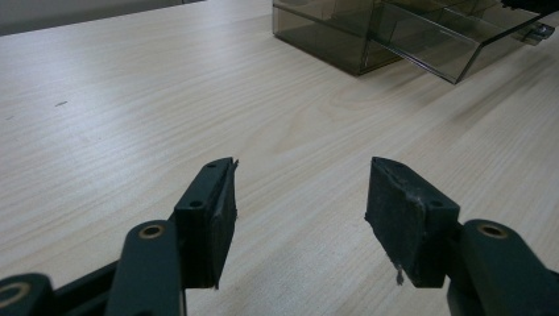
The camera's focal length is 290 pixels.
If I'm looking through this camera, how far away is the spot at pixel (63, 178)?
220 millimetres
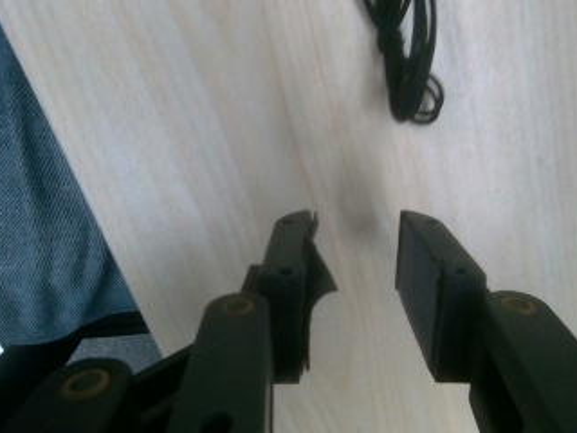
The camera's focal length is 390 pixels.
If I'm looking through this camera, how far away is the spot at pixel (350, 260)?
128 millimetres
